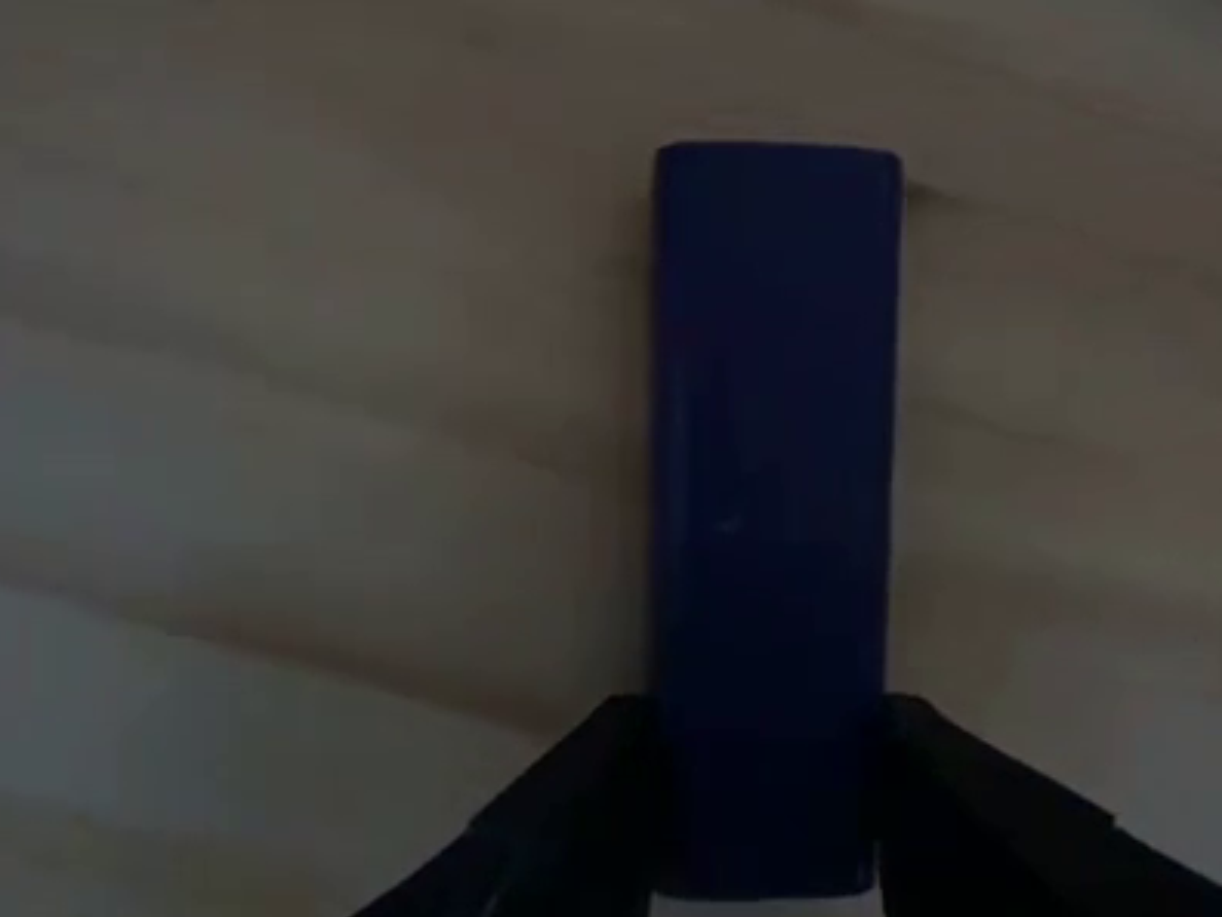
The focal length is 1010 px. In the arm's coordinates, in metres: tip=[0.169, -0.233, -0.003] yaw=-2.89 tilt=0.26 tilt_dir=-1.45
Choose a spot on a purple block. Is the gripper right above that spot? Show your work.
Purple block: at (773, 507)
Going straight down, the gripper lands at: (766, 731)
Error right in the image: about -0.001 m
Error up in the image: about 0.024 m
Image right, in the arm's axes = (cos(yaw), sin(yaw)) = (cos(-2.89), sin(-2.89)) = (-0.969, -0.249)
Image up, in the arm's axes = (-sin(yaw), cos(yaw)) = (0.249, -0.969)
Move = error right * image right + error up * image up = -0.001 * (-0.969, -0.249) + 0.024 * (0.249, -0.969) = (0.007, -0.023) m
Goal = tip + move = (0.169, -0.233) + (0.007, -0.023) = (0.176, -0.256) m
Distance to move = sqrt(0.007^2 + (-0.023)^2) = 0.024 m
Lined up (within 0.02 m)? 0.024 >= 0.02, so no
